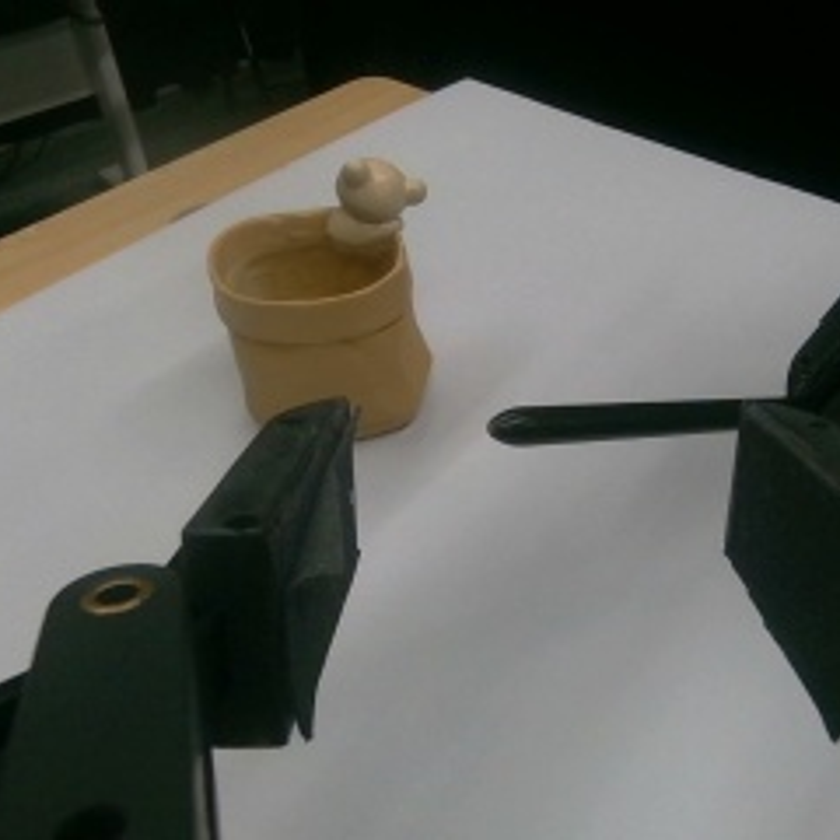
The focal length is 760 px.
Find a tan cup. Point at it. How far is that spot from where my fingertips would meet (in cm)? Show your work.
Where the fingertips would meet: pixel (538, 470), depth ~ 11.4 cm
Tan cup: pixel (316, 309), depth ~ 27.4 cm
Forward = object depth - fingertip depth = 27.4 - 11.4 = 16.0 cm
Right of the fingertips ~ -6.6 cm
Down from the fingertips ~ -4.7 cm
Distance = sqrt(forward**2 + right**2 + down**2) = sqrt(16.0**2 + (-6.6)**2 + (-4.7)**2) = 17.9 cm
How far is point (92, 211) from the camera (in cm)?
49.2
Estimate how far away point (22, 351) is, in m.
0.365
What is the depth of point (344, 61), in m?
1.380
